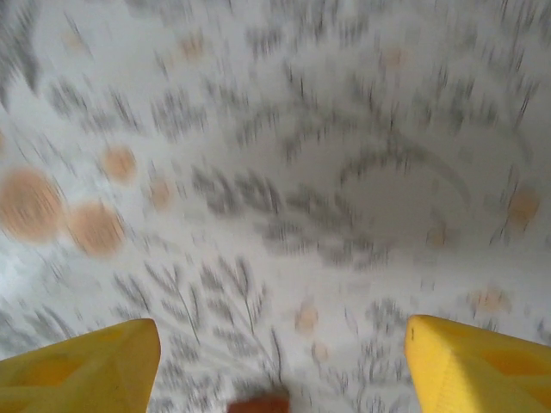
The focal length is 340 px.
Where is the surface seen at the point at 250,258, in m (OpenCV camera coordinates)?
(-0.014, 0.027, 0.172)

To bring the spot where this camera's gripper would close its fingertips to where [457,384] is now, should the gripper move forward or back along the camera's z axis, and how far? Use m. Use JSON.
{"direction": "back", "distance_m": 0.025}

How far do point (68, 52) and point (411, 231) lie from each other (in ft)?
0.644

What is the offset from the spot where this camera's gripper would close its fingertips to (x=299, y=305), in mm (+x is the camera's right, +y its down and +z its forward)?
(10, 15, 79)

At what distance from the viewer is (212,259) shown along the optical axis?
174mm

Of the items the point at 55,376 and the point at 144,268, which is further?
the point at 144,268

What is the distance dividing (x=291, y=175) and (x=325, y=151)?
0.067 feet

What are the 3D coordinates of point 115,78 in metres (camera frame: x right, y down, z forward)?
(-0.083, -0.065, 0.171)

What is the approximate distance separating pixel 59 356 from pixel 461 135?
17.1 cm

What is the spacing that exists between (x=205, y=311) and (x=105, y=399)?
0.111 m

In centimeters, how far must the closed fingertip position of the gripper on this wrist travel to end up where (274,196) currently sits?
8.5

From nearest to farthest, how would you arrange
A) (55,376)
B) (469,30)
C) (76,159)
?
(55,376), (469,30), (76,159)

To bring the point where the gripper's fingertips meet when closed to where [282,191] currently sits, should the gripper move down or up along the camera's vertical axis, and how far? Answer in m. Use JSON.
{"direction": "up", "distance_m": 0.043}

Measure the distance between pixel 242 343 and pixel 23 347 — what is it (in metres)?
0.128

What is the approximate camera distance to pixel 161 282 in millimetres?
178

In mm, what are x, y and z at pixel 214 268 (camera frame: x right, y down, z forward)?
(-33, 33, 175)

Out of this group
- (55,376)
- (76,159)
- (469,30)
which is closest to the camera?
(55,376)

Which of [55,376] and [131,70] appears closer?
[55,376]

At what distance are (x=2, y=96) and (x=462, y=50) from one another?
0.234 m

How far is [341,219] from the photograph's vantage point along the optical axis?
16.6cm

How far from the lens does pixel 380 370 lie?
0.560ft

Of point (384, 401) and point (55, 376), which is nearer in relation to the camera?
point (55, 376)

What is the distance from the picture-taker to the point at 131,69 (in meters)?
0.170

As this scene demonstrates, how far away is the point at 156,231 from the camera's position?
176 millimetres

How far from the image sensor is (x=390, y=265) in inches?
6.52

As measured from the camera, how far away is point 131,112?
0.172m

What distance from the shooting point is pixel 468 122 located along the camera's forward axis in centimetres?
15.6
